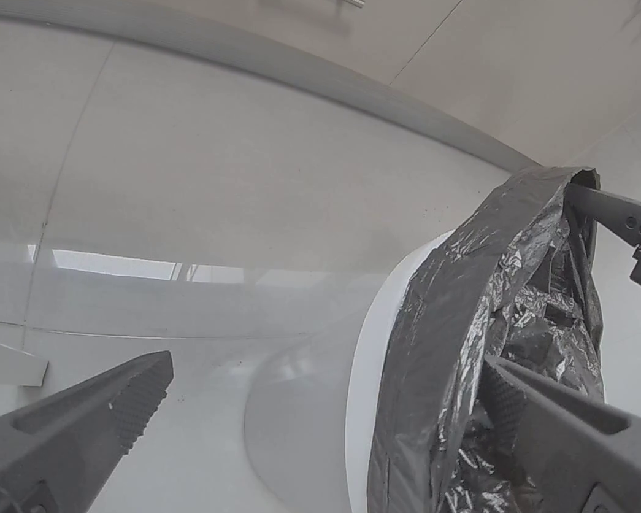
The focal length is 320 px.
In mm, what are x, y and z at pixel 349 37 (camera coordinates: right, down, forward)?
(48, -343, 427)

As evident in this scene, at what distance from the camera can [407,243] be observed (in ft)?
1.804

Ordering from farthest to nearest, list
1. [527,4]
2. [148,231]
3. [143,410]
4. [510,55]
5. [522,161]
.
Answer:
[522,161] > [510,55] > [527,4] > [148,231] > [143,410]

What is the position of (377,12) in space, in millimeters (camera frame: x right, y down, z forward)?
(90, -363, 388)

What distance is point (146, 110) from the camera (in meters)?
0.384

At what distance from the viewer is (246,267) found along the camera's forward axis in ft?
1.246

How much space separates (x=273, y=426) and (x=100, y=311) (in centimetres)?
20.6

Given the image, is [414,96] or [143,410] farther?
[414,96]

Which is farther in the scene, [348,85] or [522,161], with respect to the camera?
[522,161]

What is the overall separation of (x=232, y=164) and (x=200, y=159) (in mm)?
45

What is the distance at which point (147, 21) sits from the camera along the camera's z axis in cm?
37.9

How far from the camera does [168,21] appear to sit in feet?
1.253

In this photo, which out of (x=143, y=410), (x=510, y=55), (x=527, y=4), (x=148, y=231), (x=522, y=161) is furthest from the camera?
(x=522, y=161)

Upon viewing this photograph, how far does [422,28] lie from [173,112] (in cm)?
42.0

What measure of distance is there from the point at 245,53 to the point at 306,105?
0.154m

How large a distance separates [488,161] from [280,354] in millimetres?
906

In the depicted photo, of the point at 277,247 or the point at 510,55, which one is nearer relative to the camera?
the point at 277,247

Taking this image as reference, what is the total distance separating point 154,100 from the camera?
397mm

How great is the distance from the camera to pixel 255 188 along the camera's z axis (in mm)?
430

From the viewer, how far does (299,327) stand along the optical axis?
0.385m

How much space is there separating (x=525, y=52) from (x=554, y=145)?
43.8 cm

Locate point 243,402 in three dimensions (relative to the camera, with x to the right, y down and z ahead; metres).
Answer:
(-0.078, 0.153, 0.316)

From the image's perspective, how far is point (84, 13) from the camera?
332 mm
